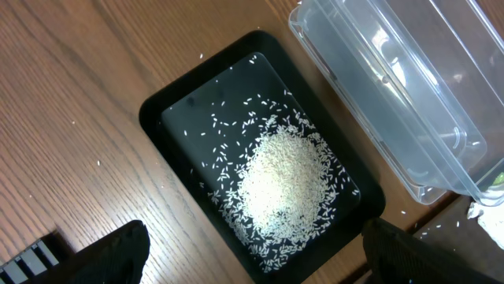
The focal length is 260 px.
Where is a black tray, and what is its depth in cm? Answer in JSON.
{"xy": [214, 84], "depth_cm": 33.0}
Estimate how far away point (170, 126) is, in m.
0.320
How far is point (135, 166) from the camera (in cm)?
31.6
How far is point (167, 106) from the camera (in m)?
0.319
